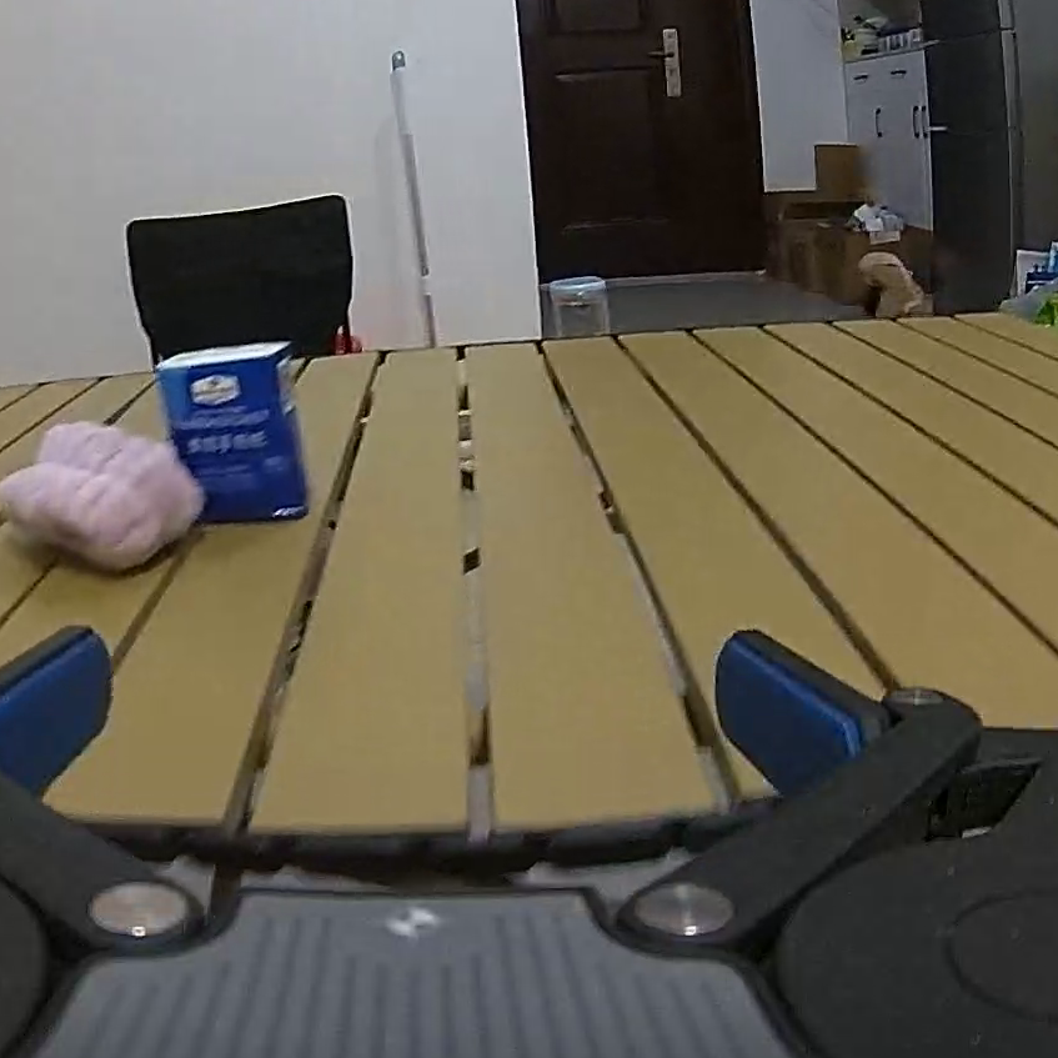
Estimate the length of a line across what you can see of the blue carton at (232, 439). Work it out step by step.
Actual size ≈ 7.7 cm
Edges: (220, 347), (243, 522)
Size in the image = √((243 − 220)² + (522 − 347)²) = 177 px
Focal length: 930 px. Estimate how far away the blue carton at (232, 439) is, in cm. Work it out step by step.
Depth = focal length × actual size / size in the image = 930 × 7.7 / 177 = 40.5 cm
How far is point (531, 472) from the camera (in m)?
0.44
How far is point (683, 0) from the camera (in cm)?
380.8
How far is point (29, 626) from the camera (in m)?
0.32
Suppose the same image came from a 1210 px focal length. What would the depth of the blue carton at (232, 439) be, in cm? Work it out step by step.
Depth = focal length × actual size / size in the image = 1210 × 7.7 / 177 = 52.6 cm
